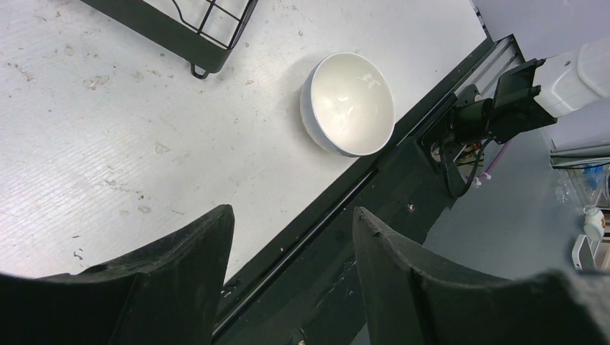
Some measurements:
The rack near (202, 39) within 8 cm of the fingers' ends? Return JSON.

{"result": false}

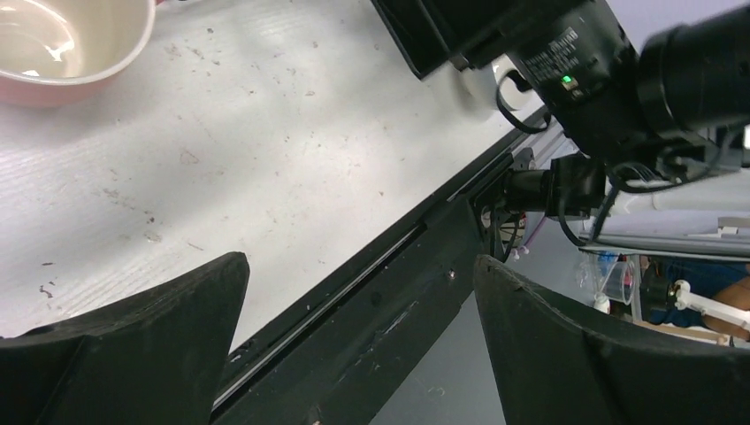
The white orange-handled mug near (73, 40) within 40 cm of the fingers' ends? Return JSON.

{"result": true}

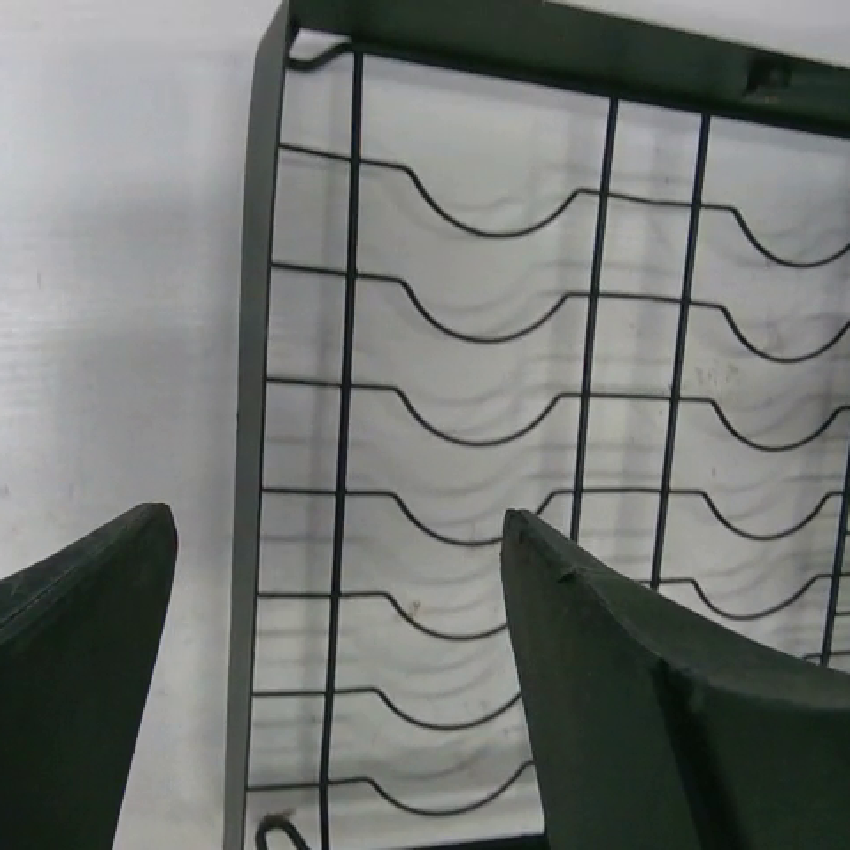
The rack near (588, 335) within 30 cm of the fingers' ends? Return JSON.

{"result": true}

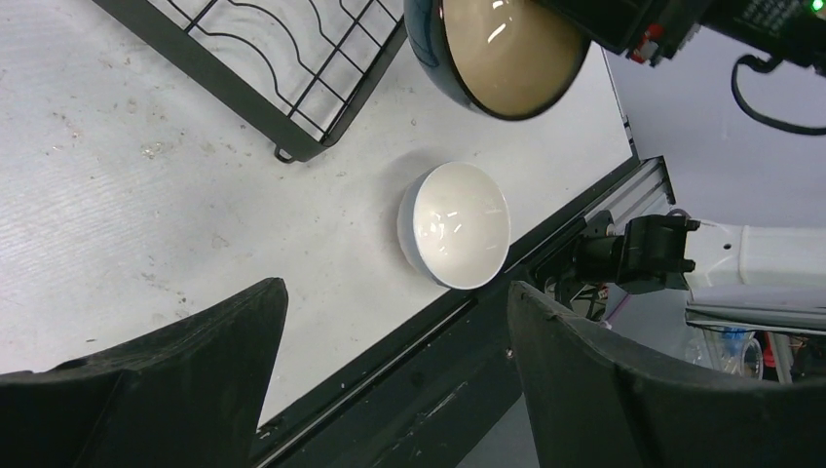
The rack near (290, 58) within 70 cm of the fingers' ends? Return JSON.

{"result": true}

